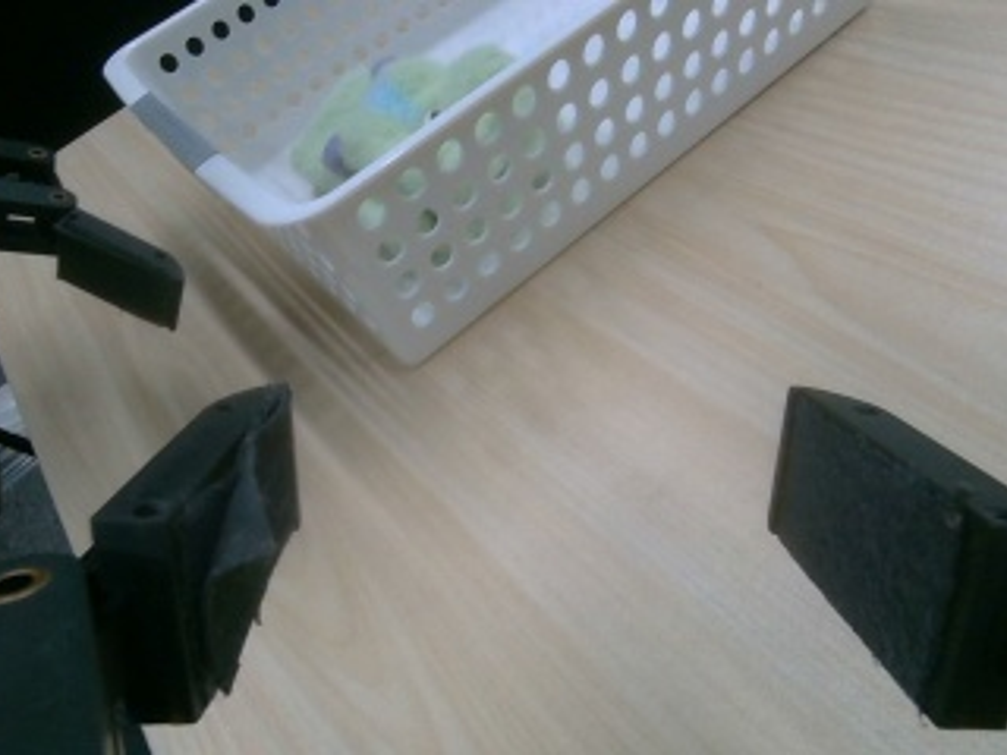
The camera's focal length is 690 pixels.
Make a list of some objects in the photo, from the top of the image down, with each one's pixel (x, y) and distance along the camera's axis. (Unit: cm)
1. white plastic basket: [599, 99]; 22.8 cm
2. green plush toy: [369, 111]; 26.7 cm

